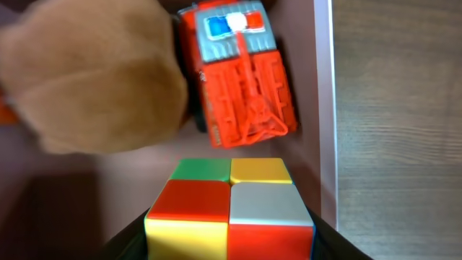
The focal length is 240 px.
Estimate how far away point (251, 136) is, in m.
0.12
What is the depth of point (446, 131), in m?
0.23
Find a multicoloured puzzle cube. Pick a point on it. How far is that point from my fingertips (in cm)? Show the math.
Where the fingertips would meet: at (229, 213), depth ≈ 9.5 cm
Multicoloured puzzle cube: at (228, 214), depth ≈ 6.9 cm
Ahead = object depth - fingertip depth = 6.9 - 9.5 = -2.6 cm
Right of the fingertips ≈ 0.0 cm
Down from the fingertips ≈ -0.9 cm
Straight-line distance = sqrt(ahead^2 + right^2 + down^2) = sqrt((-2.6)^2 + 0.0^2 + (-0.9)^2) = 2.8 cm
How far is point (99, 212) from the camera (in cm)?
18.1
